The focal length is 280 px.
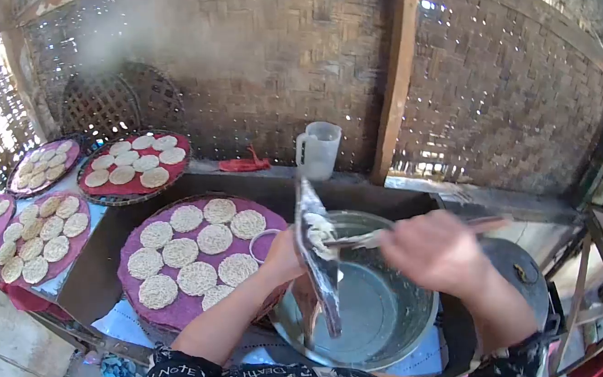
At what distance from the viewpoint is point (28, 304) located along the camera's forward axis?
1.578 feet

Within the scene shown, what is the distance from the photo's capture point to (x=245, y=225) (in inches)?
24.97

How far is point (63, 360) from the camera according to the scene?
0.87m

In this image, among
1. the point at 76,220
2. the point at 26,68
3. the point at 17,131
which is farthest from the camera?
the point at 17,131

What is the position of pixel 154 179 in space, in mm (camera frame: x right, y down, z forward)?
(-392, -23, 676)

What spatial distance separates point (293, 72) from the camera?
776mm

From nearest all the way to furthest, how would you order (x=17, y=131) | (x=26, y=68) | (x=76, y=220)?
(x=76, y=220) → (x=26, y=68) → (x=17, y=131)

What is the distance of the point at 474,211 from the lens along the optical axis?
0.92m

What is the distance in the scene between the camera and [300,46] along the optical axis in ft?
2.35

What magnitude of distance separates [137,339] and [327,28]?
0.99 m

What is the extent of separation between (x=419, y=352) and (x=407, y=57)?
76.1cm

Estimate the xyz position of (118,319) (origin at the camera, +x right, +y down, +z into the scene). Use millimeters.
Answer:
(-483, 370, 584)

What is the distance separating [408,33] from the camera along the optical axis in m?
0.59

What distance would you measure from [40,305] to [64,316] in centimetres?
9.6

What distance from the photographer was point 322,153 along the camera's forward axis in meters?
0.90

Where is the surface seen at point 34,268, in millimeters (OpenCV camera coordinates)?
(-617, 199, 411)

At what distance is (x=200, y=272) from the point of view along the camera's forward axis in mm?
530

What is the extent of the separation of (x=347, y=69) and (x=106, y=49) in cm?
82.2

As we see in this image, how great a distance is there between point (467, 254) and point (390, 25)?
666 mm

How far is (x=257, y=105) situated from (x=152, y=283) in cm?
61.4

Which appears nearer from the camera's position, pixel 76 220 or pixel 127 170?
pixel 76 220

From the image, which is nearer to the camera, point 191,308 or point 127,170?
point 191,308
